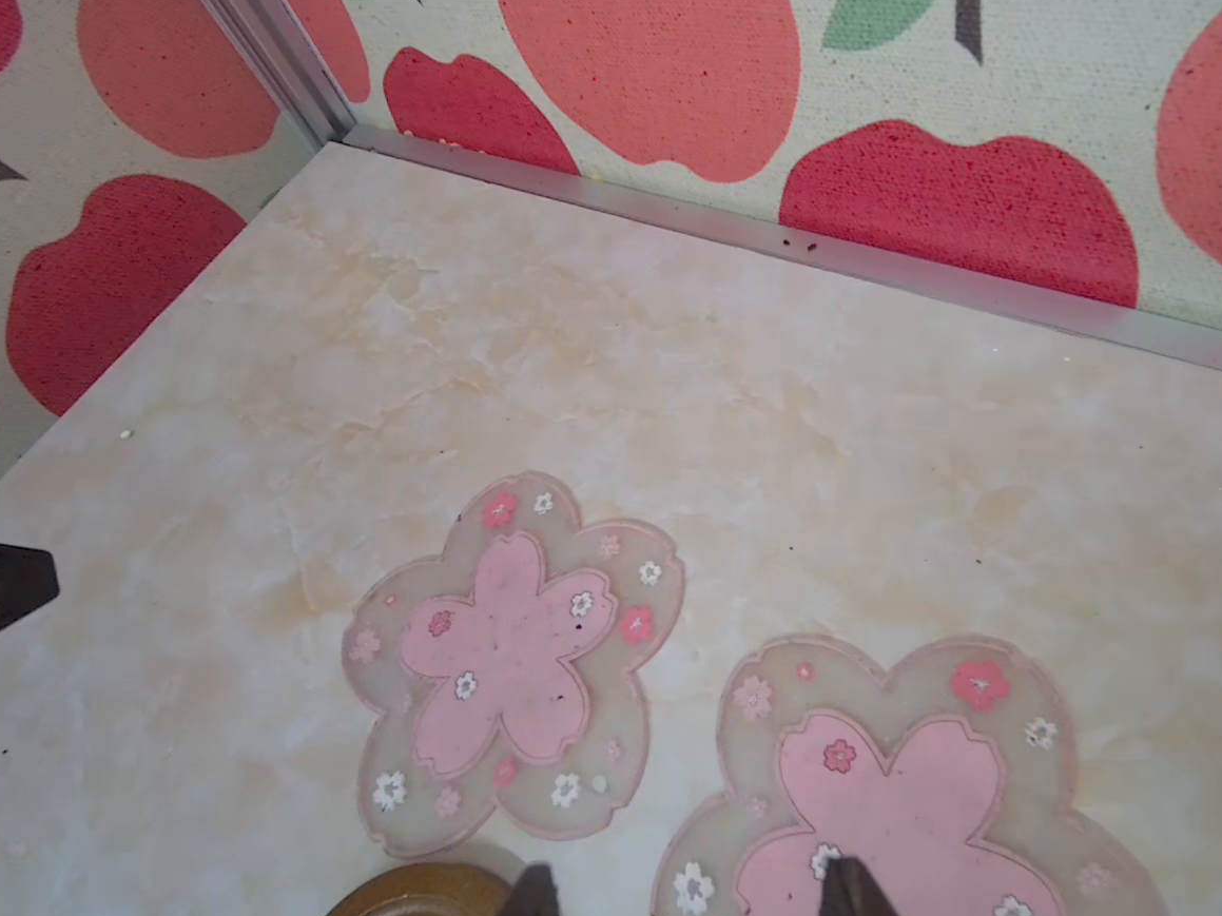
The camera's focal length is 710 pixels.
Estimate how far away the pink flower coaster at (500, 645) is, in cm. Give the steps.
Real size ≈ 14.8 cm
Edges: (499, 482), (536, 834)
Size in pixels = √((536 - 499)² + (834 - 482)²) = 354 px
Distance = focal length · real size / size in pixels = 710 · 14.8 / 354 = 29.7 cm
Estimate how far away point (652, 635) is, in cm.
28.7
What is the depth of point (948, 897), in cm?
22.1
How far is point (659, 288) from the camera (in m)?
0.379
